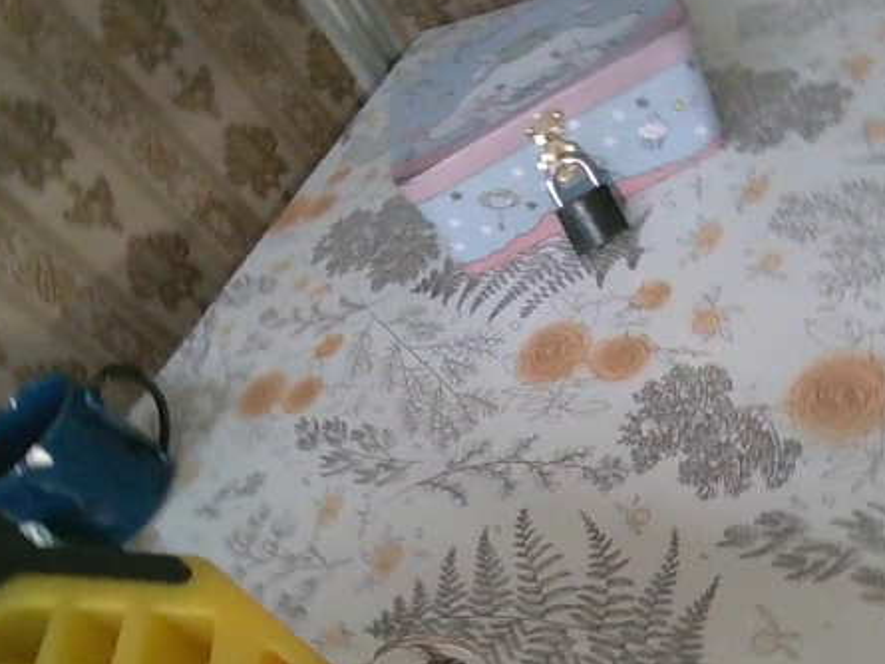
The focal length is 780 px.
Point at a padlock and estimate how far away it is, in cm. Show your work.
Position in the image: (589, 217)
Endpoints: (563, 160), (605, 243)
Size in the image = √((605 − 563)² + (243 − 160)²) = 93 px
True size ≈ 5.0 cm
Distance from the camera = focal length × true size ÷ size in the image = 780 × 5.0 ÷ 93 = 41.9 cm
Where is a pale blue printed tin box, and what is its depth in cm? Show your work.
Position in the image: (599, 52)
Endpoints: (394, 177), (693, 52)
Size in the image = √((693 − 394)² + (177 − 52)²) = 324 px
True size ≈ 16.9 cm
Distance from the camera = focal length × true size ÷ size in the image = 780 × 16.9 ÷ 324 = 40.7 cm
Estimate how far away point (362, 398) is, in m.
0.451
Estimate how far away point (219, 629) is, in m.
0.121
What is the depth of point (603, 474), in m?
0.337
